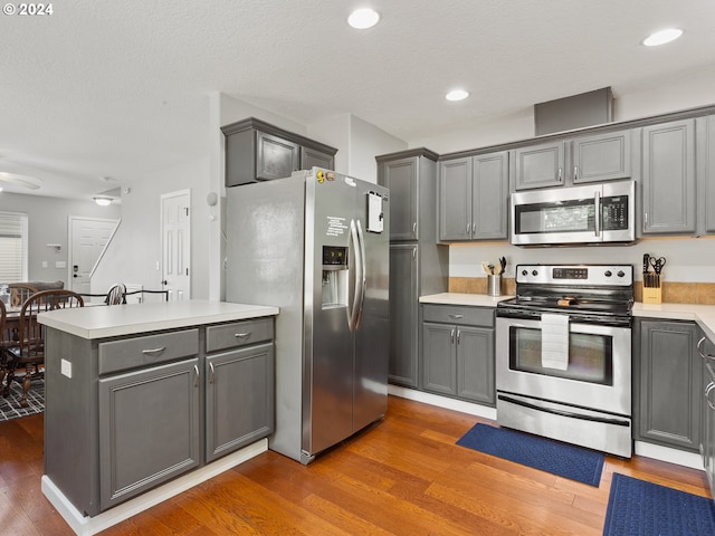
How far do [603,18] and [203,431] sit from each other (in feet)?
10.5

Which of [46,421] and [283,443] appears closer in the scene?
[46,421]

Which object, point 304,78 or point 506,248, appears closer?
point 304,78

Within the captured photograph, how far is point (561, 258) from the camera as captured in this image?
3.38 meters

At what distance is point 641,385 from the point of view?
99.1 inches

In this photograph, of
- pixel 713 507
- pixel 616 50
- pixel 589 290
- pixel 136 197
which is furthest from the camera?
pixel 136 197

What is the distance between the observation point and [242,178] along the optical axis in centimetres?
299

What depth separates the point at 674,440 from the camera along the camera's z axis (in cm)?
242

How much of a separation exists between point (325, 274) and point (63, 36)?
2.17m

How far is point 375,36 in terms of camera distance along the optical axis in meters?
2.35

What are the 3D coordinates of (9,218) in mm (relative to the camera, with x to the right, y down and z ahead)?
(-6439, -920, 7164)

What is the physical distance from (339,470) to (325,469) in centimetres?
8

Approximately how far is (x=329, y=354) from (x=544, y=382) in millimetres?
1582

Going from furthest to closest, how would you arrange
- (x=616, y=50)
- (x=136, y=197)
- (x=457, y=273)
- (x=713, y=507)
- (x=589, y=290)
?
(x=136, y=197) > (x=457, y=273) > (x=589, y=290) > (x=616, y=50) > (x=713, y=507)

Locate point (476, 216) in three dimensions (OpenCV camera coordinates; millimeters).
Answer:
(1081, -472, 3518)

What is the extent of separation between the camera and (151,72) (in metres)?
2.82

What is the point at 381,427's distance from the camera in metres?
3.02

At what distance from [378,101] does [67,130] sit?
11.0 feet

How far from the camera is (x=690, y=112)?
261 centimetres

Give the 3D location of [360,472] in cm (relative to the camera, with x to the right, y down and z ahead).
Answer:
(2, 125, 235)

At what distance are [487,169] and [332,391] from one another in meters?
2.33

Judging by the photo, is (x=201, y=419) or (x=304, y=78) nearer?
(x=201, y=419)

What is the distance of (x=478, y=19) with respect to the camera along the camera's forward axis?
218cm
